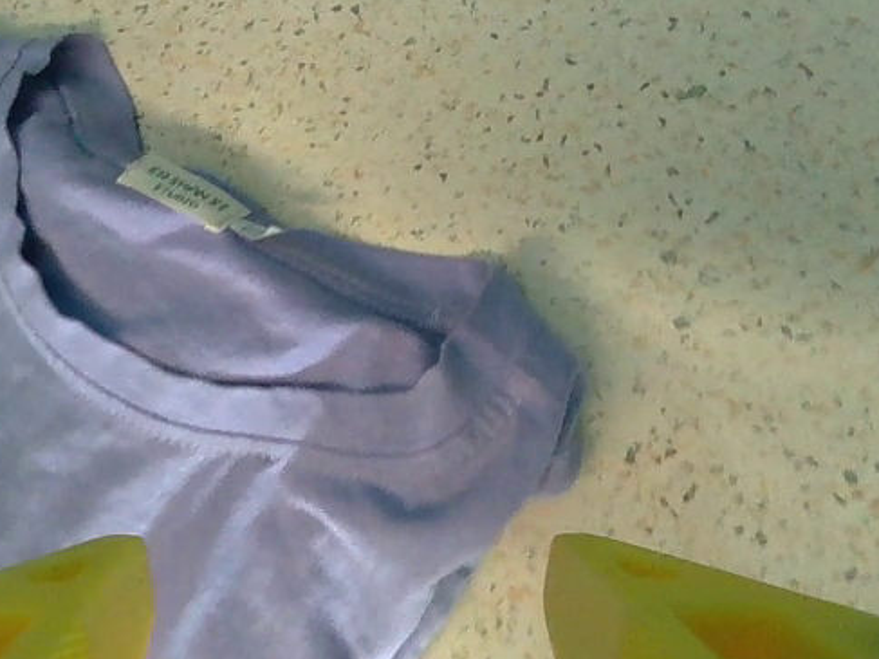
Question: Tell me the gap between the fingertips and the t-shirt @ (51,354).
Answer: 159 mm

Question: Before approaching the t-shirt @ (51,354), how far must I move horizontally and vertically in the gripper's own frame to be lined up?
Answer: left: 92 mm; down: 39 mm

